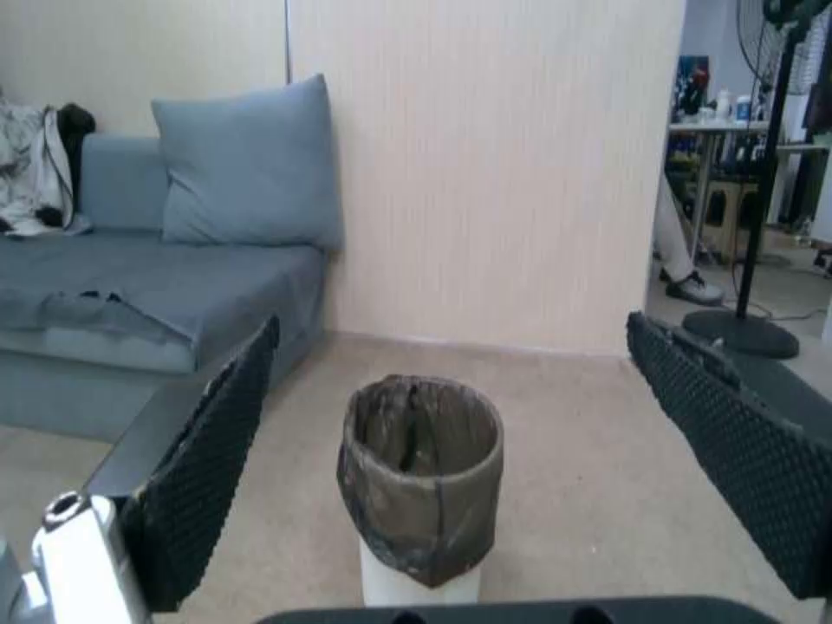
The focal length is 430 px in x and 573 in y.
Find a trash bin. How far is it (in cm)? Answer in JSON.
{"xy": [420, 456], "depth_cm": 75.3}
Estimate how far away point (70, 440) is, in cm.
107.0
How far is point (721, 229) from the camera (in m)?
3.385
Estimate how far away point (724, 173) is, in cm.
335.8
